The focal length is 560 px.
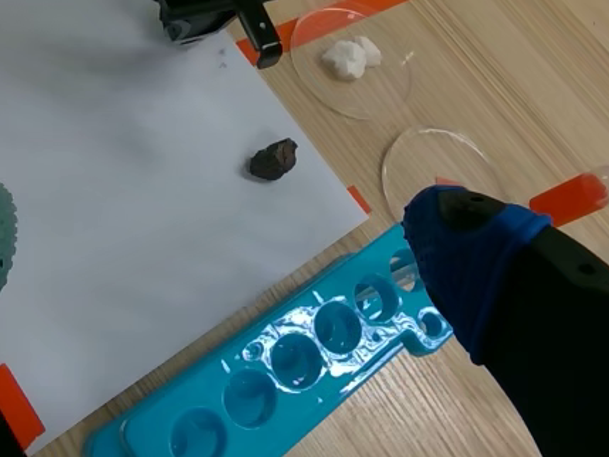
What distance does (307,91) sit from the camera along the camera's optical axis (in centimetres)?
35.1

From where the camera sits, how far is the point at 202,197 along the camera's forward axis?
0.979 ft

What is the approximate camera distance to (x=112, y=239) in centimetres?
27.2

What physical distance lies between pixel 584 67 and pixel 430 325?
306 mm

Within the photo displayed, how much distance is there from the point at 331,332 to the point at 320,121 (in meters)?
0.13

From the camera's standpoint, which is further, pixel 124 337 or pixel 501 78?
pixel 501 78

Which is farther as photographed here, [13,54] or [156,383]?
[13,54]

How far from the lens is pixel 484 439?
313 mm

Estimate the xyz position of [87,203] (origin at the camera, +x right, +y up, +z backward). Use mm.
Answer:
(-109, 12, -273)

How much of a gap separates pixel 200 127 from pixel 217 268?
84 millimetres

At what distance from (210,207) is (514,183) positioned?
21.7 cm

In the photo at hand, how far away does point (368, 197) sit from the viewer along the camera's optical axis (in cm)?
34.1

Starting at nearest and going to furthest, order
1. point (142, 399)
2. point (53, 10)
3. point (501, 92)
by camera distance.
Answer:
point (142, 399) < point (53, 10) < point (501, 92)

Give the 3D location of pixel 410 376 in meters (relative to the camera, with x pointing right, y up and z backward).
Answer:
(0.057, -0.079, -0.309)

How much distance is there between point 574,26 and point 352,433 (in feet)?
1.33

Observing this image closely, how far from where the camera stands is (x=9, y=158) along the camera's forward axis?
0.27 meters

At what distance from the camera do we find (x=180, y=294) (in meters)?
0.28

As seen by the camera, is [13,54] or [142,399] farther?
[13,54]

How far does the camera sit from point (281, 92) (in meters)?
0.34

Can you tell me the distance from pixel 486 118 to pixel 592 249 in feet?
0.38

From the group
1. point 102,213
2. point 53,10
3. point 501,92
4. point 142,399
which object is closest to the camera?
point 142,399

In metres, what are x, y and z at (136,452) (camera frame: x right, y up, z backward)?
(-0.067, -0.090, -0.224)

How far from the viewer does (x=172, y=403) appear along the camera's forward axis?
0.774 feet
